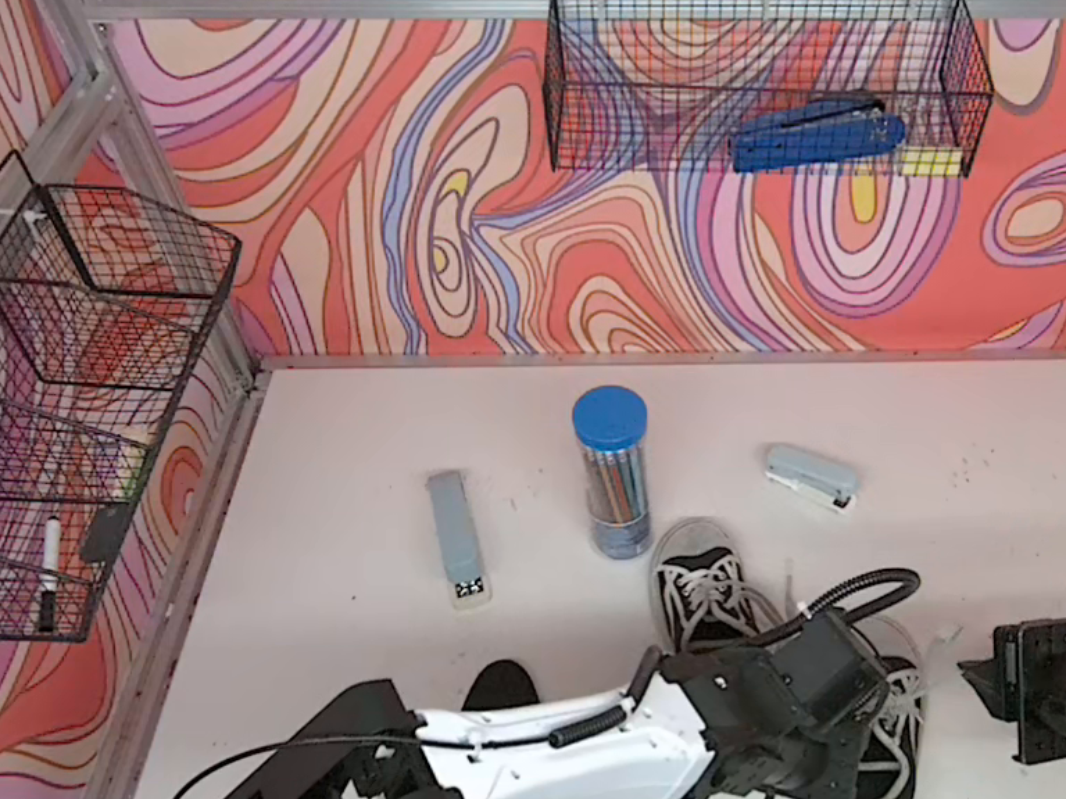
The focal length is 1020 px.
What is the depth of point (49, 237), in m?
0.844
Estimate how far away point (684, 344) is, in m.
1.254
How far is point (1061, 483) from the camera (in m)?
1.117
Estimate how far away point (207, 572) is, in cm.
104.7
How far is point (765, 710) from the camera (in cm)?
65.8
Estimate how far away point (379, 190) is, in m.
1.092
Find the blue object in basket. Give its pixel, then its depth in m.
(865, 126), 0.882 m
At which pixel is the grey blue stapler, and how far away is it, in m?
(825, 482), 1.064 m
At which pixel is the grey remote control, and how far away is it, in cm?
(462, 551), 97.6 cm
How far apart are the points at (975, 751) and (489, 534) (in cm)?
52.4
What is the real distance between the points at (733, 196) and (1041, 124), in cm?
32.2
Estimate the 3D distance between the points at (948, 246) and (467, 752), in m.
0.869
